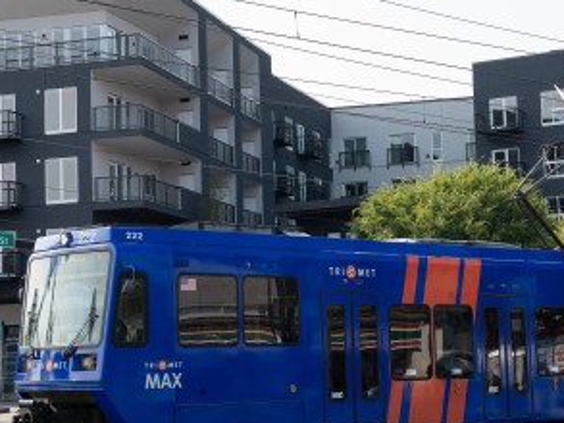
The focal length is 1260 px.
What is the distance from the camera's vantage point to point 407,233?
173 feet

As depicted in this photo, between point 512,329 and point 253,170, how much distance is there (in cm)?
4362

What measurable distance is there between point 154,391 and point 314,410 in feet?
9.48

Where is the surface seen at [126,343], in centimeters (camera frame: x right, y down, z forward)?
(-207, 175, 1671)

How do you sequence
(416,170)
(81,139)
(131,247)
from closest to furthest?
(131,247) < (81,139) < (416,170)

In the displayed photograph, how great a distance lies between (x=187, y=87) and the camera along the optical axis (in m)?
55.2

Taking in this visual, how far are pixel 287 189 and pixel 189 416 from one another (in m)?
55.1

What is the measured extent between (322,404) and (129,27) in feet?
126

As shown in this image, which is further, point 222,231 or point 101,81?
point 101,81

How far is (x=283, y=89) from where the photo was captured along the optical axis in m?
73.1

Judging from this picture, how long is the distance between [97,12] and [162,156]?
7088 mm

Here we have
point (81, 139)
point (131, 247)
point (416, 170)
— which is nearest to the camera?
point (131, 247)

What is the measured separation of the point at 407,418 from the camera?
65.1 feet

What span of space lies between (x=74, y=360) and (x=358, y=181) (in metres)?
61.4

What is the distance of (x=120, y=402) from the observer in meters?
16.5

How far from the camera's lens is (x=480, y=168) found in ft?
180

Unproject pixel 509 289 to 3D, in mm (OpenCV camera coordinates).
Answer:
(3900, 1339, 21668)

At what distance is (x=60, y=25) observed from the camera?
5369 centimetres

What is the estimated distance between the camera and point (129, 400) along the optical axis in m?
16.6

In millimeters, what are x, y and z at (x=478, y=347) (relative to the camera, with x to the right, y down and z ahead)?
(3274, 2263, 21031)

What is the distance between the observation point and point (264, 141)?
6886 centimetres

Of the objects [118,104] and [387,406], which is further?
[118,104]

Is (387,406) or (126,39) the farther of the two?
(126,39)
